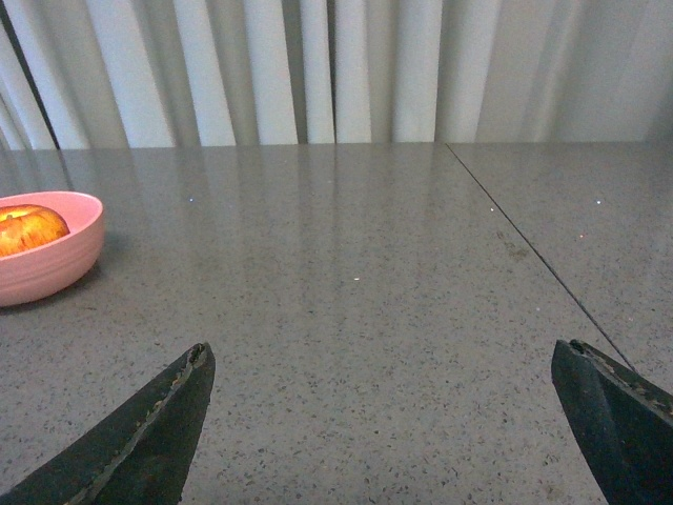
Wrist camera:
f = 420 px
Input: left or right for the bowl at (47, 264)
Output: Left.
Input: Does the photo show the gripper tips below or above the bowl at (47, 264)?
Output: Below.
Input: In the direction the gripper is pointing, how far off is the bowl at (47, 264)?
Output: Approx. 17.7 centimeters.
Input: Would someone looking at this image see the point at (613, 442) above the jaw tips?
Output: No.
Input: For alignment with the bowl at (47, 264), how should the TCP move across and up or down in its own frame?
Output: 21.4 centimeters to the left and 8.2 centimeters down.
